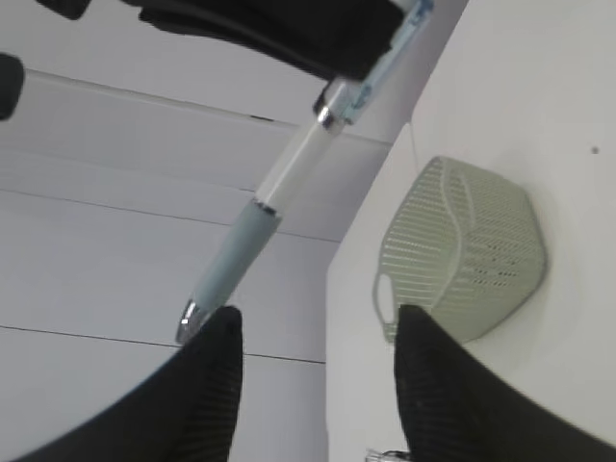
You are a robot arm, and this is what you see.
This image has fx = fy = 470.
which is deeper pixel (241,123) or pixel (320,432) Pixel (320,432) is further away.
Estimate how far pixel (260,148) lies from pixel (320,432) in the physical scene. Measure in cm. Roughly 68cm in a straight line.
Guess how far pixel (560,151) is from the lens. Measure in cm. Roughly 44cm.
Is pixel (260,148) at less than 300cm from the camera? yes
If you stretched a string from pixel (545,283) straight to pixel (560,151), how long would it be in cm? Best guess: 12cm.
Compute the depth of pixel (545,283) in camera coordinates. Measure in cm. The depth is 43cm.
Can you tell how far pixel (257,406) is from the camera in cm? Maybe 112cm.
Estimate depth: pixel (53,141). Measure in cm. Close to 108cm.
